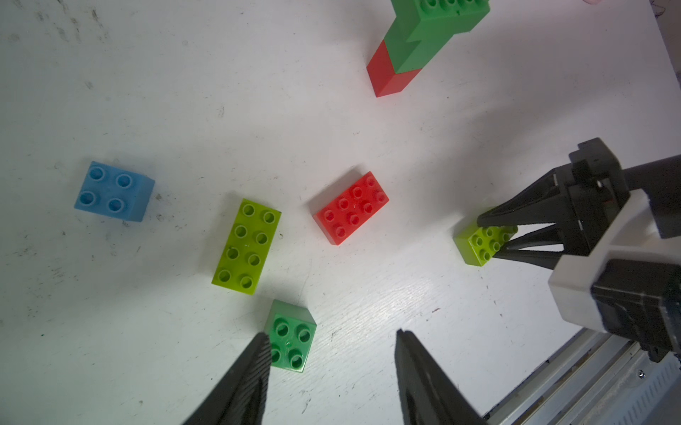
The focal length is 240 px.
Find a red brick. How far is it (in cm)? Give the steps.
Pixel: (350, 208)
Endpoints: (322, 231), (381, 187)
Apparent span = sqrt((381 - 322)^2 + (231 - 187)^2) = 74 px
Actual span: about 6.6 cm
Distance = focal length * actual span / apparent span = 240 * 6.6 / 74 = 21.4 cm
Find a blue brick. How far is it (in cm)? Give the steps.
Pixel: (115, 191)
Endpoints: (108, 216), (121, 169)
Apparent span = sqrt((121 - 108)^2 + (216 - 169)^2) = 49 px
Actual span: about 3.1 cm
Distance = focal length * actual span / apparent span = 240 * 3.1 / 49 = 15.2 cm
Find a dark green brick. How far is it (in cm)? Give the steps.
Pixel: (291, 338)
Endpoints: (266, 330), (311, 343)
Apparent span = sqrt((311 - 266)^2 + (343 - 330)^2) = 47 px
Actual span: about 3.2 cm
Distance = focal length * actual span / apparent span = 240 * 3.2 / 47 = 16.3 cm
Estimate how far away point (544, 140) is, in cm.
31.3
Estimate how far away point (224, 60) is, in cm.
20.8
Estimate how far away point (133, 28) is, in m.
0.191
